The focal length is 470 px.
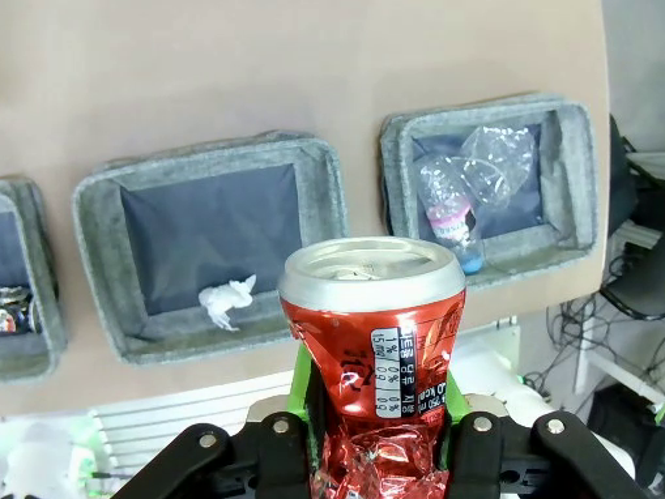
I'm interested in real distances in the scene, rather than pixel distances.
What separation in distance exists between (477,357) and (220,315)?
514mm

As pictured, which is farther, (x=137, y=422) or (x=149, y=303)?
(x=137, y=422)

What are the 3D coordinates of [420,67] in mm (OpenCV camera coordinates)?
(111, -233, 568)

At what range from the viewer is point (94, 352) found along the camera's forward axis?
558 mm

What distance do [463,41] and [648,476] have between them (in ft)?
7.941

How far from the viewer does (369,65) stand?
552mm

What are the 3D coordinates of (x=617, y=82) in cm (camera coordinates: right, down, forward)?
(122.3, -71.8, 169.6)

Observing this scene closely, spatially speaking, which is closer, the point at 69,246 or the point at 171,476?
the point at 171,476

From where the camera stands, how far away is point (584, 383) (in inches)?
83.03

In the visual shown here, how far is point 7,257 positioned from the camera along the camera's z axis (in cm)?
49.1

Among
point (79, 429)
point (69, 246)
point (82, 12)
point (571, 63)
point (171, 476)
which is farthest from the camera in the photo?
point (79, 429)

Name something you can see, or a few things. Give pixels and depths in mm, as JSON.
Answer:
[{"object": "dented red drink can", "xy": [373, 363], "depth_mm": 108}]

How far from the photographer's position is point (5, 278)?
49.7 cm

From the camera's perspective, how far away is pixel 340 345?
109 millimetres

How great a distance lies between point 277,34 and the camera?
0.515 m

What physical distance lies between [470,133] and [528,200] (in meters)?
0.157

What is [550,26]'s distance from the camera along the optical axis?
0.598 meters

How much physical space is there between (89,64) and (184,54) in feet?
0.376
